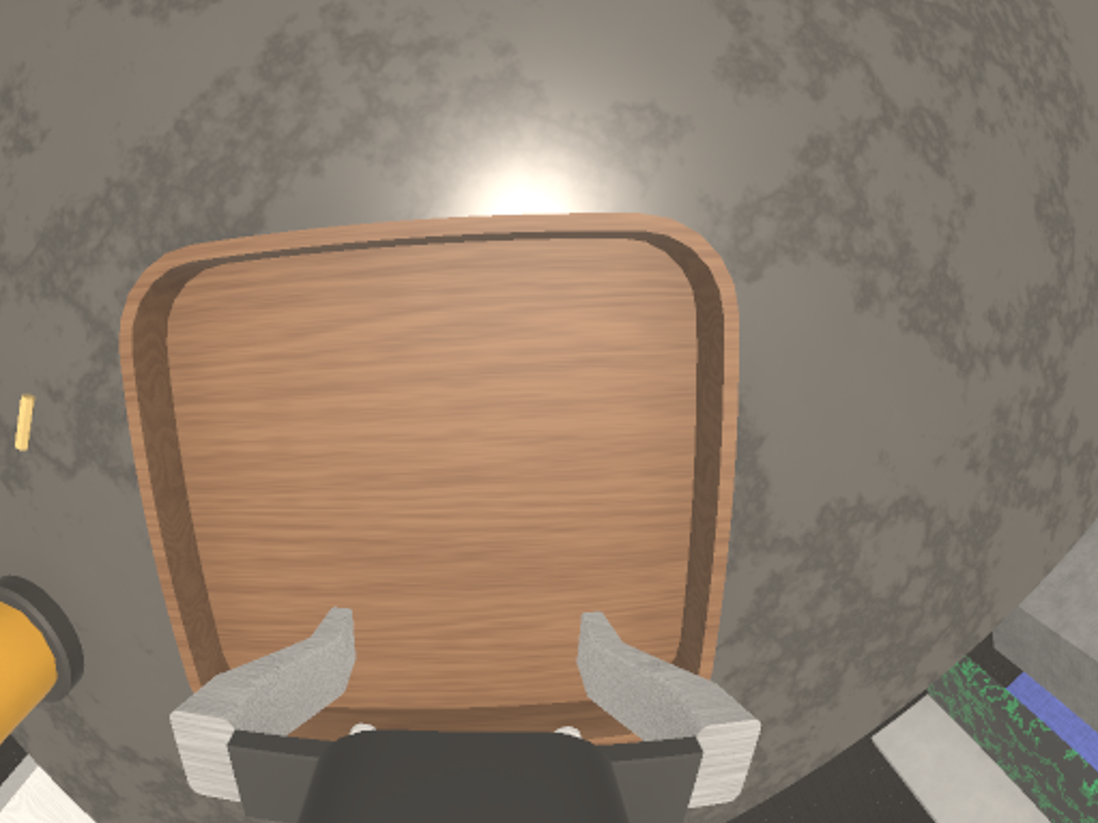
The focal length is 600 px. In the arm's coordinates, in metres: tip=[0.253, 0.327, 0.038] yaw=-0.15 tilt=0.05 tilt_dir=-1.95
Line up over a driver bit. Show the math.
Driver bit: pixel (24, 422)
Spot straight below the gripper: (471, 487)
Gap right in the picture: about -0.255 m
Gap up in the picture: about 0.025 m
Picture right, in the arm's axes = (cos(yaw), sin(yaw)) = (cos(-0.15), sin(-0.15)) = (0.989, -0.149)
Picture up, in the arm's axes = (-sin(yaw), cos(yaw)) = (0.149, 0.989)
Move = gap right * picture right + gap up * picture up = -0.255 * (0.989, -0.149) + 0.025 * (0.149, 0.989) = (-0.248, 0.063) m
New position = tip + move = (0.253, 0.327) + (-0.248, 0.063) = (0.005, 0.390) m
Length of the move = sqrt((-0.248)^2 + 0.063^2) = 0.256 m
Already lined up (within 0.02 m)? 0.256 >= 0.02, so no
